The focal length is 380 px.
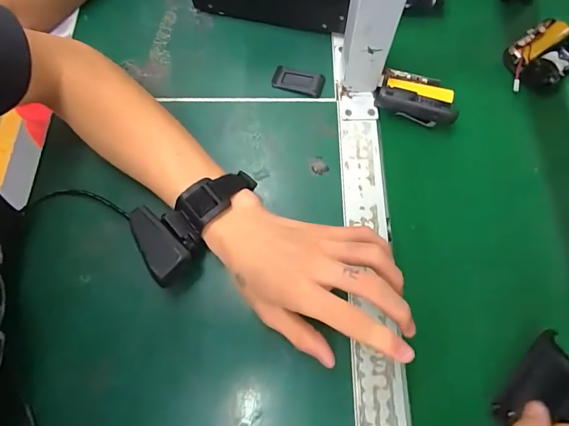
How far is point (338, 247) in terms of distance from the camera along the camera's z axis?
29.8 cm

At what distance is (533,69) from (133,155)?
42.6 centimetres

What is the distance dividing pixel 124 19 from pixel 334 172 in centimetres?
31.0

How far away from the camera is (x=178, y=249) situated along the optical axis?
32.2 cm

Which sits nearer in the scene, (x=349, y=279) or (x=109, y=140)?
(x=349, y=279)

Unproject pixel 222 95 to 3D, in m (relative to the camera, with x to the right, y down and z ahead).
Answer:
(-0.067, -0.130, 0.408)

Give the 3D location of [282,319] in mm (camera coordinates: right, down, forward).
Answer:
(0, 80, 308)

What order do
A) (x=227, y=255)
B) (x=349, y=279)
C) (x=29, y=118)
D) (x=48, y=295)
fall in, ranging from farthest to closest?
1. (x=29, y=118)
2. (x=48, y=295)
3. (x=227, y=255)
4. (x=349, y=279)

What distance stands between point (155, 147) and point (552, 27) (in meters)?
0.451

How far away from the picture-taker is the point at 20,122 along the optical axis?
0.760m

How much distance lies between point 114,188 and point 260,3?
248mm

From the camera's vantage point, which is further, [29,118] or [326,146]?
[29,118]

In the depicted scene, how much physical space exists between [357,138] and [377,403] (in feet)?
0.795

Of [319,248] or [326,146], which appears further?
[326,146]

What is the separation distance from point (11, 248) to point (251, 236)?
0.217 metres

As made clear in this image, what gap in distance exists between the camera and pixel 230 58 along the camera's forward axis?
16.57 inches

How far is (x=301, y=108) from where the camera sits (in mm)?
402

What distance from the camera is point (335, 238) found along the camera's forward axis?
1.007ft

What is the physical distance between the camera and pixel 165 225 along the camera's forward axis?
1.101 ft

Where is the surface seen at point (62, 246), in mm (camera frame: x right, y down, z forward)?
(-197, 27, 368)

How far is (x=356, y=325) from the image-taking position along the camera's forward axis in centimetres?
27.2

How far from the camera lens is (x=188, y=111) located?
15.87 inches

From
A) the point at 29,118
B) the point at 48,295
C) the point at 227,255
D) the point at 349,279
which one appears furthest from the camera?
the point at 29,118
